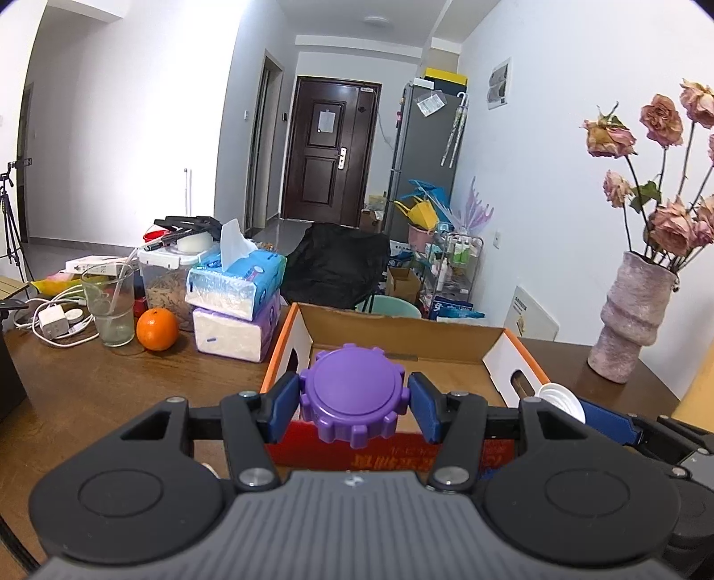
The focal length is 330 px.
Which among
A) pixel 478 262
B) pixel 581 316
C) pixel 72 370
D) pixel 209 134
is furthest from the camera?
pixel 209 134

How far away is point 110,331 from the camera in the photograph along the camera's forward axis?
0.386 meters

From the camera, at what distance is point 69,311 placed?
42.5 cm

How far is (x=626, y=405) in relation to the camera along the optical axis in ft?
1.383

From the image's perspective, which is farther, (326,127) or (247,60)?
(326,127)

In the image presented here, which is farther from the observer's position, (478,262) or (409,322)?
(478,262)

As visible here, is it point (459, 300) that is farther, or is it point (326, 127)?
point (326, 127)

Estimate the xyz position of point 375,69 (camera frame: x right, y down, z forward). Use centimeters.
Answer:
(27.8, -306.7, 374.2)

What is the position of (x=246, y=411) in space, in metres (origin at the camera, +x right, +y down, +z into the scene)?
(-0.032, 0.034, 0.091)

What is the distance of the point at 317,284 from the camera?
5.383 ft

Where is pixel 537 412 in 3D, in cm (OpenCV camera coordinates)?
(5.5, 3.5, 8.5)

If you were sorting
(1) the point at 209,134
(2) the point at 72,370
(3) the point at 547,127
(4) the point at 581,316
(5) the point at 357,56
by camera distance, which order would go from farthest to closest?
(5) the point at 357,56 > (1) the point at 209,134 > (3) the point at 547,127 > (4) the point at 581,316 > (2) the point at 72,370

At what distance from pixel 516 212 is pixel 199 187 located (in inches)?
90.49

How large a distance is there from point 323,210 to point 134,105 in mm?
2969

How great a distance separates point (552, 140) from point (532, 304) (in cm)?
75.6

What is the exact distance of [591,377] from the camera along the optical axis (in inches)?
19.66

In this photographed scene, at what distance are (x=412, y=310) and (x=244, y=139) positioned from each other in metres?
2.258

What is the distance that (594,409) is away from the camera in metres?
0.159

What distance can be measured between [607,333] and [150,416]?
27.15 inches

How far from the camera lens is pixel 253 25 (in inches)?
82.89

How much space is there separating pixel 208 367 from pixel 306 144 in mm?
4455

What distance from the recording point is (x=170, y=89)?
79.93 inches

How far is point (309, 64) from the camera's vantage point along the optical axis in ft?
12.229
